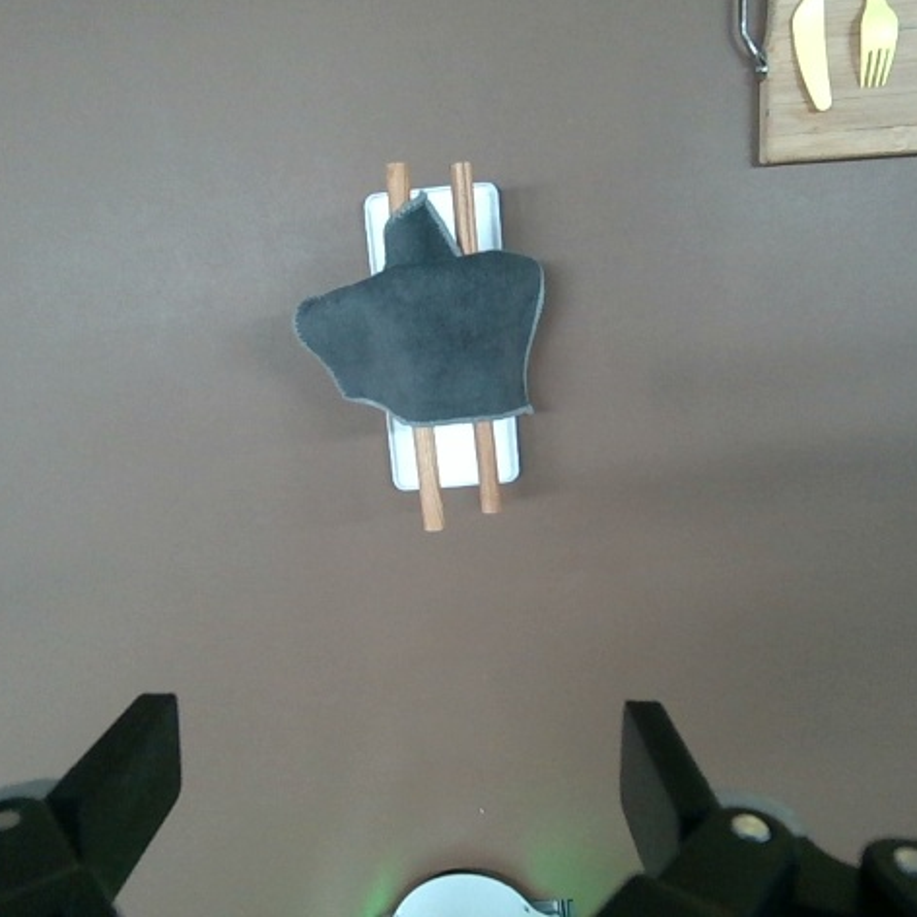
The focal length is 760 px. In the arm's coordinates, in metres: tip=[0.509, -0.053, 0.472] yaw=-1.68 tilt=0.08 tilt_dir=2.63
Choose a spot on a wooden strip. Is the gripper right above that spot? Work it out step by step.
Wooden strip: pixel (397, 173)
Spot straight below the gripper: (453, 447)
Gap right in the picture ≈ -0.030 m
Gap up in the picture ≈ 0.188 m
Picture right, in the arm's axes = (cos(yaw), sin(yaw)) = (cos(-1.68), sin(-1.68)) = (-0.109, -0.994)
Picture up, in the arm's axes = (-sin(yaw), cos(yaw)) = (0.994, -0.109)
Move = gap right · picture right + gap up · picture up = -0.030 · (-0.109, -0.994) + 0.188 · (0.994, -0.109) = (0.190, 0.009) m
Target = tip + move = (0.509, -0.053) + (0.190, 0.009) = (0.699, -0.044) m
Distance to move = √(0.190² + 0.009²) = 0.190 m
Lined up (within 0.02 m)? 0.190 ≥ 0.02, so no
